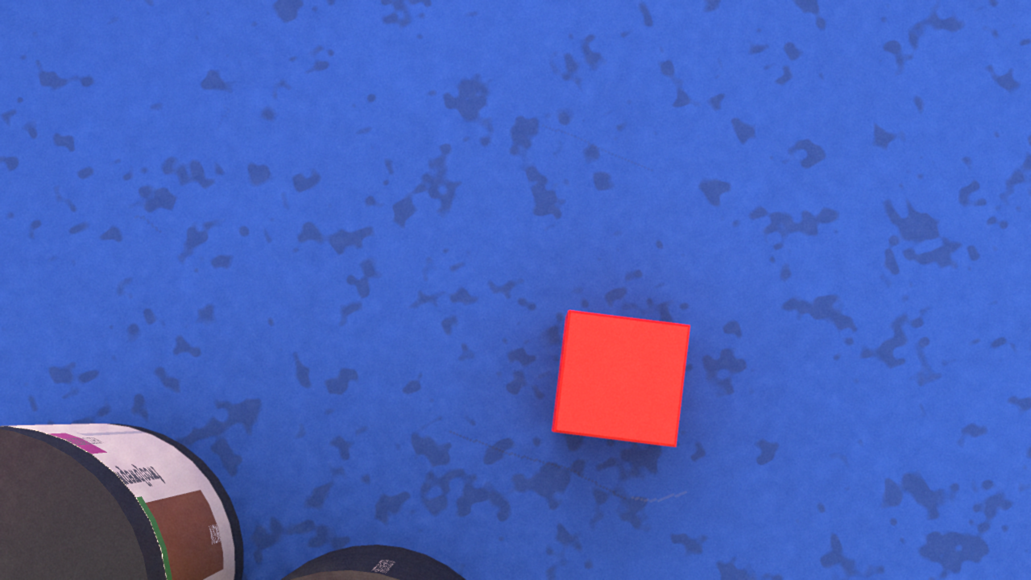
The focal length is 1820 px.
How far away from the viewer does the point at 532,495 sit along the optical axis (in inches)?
17.88

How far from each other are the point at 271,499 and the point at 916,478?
0.161 m

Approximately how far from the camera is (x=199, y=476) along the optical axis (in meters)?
0.433

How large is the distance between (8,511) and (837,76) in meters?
0.240

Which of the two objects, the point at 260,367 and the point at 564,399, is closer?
the point at 564,399

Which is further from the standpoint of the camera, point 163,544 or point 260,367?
point 260,367

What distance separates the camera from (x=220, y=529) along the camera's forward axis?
424mm

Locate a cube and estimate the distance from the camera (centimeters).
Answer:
(621, 378), 42.7 centimeters

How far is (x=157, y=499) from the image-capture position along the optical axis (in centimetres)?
37.3

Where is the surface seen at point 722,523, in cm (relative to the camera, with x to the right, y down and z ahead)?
(5.2, 5.8, 45.4)

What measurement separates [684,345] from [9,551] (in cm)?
17.3

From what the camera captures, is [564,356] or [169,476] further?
[564,356]

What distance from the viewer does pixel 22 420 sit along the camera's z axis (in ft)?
1.495

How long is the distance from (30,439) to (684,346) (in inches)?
6.21

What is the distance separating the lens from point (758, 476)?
0.454 meters

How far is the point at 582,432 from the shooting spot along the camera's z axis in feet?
1.399

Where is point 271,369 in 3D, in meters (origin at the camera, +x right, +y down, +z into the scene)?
(-0.061, 0.020, 0.456)

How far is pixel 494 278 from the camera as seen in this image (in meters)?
0.458
